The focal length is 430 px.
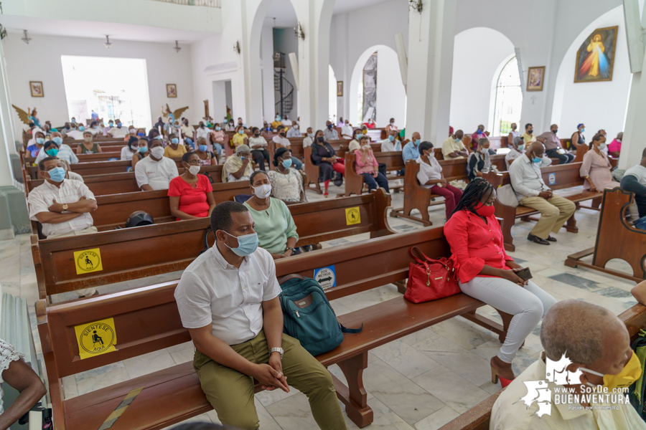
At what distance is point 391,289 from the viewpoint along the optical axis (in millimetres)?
4031

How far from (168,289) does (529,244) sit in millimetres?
4613

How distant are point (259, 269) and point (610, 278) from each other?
152 inches

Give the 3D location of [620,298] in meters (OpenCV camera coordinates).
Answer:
(2.63, 0.74, 3.77)

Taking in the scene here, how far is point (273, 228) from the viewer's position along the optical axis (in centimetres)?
322

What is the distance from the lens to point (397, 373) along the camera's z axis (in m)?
2.75

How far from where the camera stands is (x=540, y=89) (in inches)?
478

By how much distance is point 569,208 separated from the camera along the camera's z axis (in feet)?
17.1

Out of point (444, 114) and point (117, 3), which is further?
point (117, 3)

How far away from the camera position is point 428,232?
3066mm

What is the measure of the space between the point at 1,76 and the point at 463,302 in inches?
432

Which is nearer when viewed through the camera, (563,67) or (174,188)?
(174,188)

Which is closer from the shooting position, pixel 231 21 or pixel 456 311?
pixel 456 311

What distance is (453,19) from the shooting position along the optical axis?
26.5 ft

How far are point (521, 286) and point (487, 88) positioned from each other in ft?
49.4

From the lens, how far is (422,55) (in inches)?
324

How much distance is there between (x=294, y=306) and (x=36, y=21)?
16.4 meters

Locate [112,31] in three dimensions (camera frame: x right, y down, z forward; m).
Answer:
(-7.84, -6.85, 15.84)

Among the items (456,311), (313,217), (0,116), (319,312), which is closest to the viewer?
(319,312)

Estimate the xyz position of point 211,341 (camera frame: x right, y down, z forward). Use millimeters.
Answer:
(-482, 548, 1841)

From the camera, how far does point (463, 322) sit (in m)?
3.39

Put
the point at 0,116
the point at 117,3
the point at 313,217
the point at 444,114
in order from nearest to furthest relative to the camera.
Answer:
1. the point at 313,217
2. the point at 0,116
3. the point at 444,114
4. the point at 117,3

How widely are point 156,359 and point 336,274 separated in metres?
1.42
